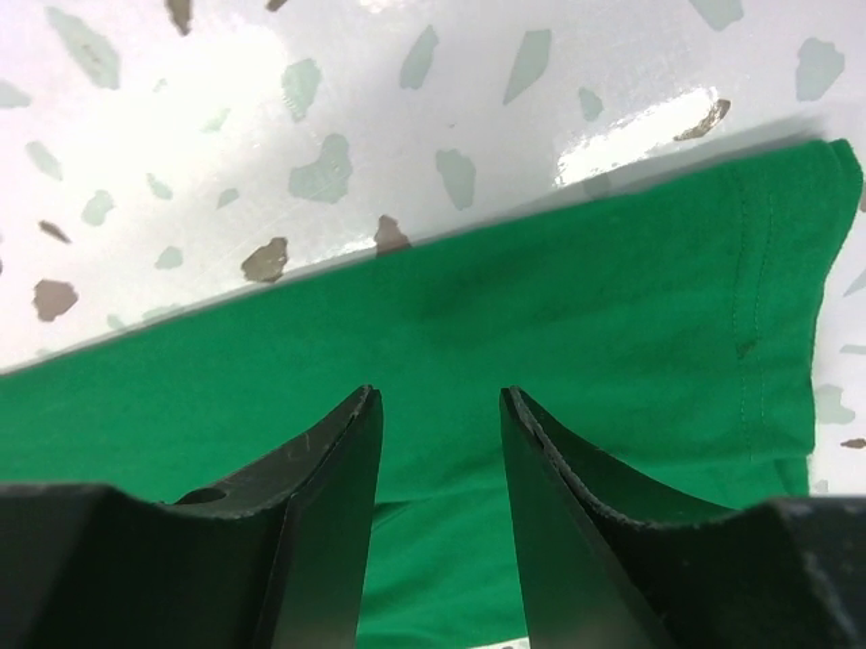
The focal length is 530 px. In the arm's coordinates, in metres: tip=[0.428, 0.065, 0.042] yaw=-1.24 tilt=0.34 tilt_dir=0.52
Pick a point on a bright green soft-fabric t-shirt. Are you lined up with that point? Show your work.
Bright green soft-fabric t-shirt: at (651, 314)
Spot straight below the gripper: (445, 342)
Error right in the picture ≈ 0.063 m
Error up in the picture ≈ 0.013 m
Picture right, in the arm's axes = (cos(yaw), sin(yaw)) = (cos(-1.24), sin(-1.24)) = (0.325, -0.946)
Picture up, in the arm's axes = (-sin(yaw), cos(yaw)) = (0.946, 0.325)
Move = error right × picture right + error up × picture up = 0.063 × (0.325, -0.946) + 0.013 × (0.946, 0.325) = (0.033, -0.055) m
Goal = tip + move = (0.428, 0.065) + (0.033, -0.055) = (0.461, 0.010) m
Distance to move = √(0.033² + (-0.055)²) = 0.064 m
Lined up (within 0.02 m)? 0.064 ≥ 0.02, so no
